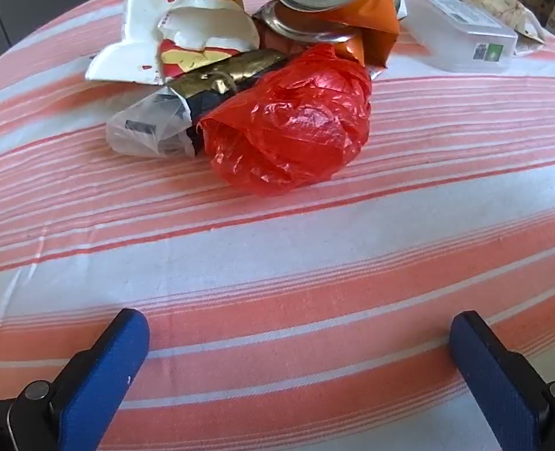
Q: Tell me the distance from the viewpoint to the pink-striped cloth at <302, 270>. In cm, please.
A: The depth is 11.8 centimetres.
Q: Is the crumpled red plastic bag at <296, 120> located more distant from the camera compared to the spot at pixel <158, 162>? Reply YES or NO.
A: NO.
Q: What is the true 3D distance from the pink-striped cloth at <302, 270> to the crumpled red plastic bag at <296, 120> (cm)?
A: About 5.4 centimetres, straight-line.
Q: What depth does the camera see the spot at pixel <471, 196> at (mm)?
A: Its depth is about 132 millimetres.
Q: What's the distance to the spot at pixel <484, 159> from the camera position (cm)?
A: About 14.4 centimetres from the camera.
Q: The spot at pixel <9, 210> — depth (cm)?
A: It's 14.1 centimetres away.
